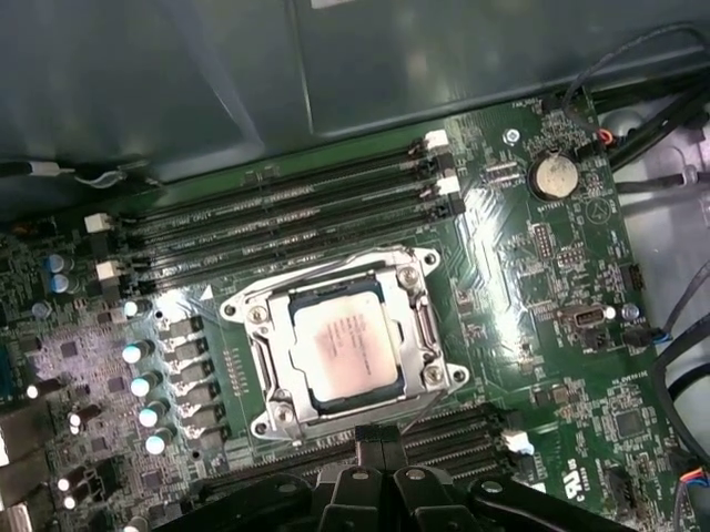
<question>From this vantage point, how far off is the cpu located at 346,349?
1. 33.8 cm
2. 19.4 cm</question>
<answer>2</answer>
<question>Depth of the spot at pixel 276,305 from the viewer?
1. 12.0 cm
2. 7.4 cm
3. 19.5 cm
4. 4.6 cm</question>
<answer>3</answer>
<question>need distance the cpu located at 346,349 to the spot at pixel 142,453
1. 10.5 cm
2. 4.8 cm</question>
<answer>1</answer>
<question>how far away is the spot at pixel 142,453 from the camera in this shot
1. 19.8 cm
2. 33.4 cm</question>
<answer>1</answer>
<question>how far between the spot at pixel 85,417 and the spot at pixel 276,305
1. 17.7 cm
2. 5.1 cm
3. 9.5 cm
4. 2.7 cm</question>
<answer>3</answer>
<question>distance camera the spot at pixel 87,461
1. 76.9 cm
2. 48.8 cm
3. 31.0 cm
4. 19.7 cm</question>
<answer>4</answer>
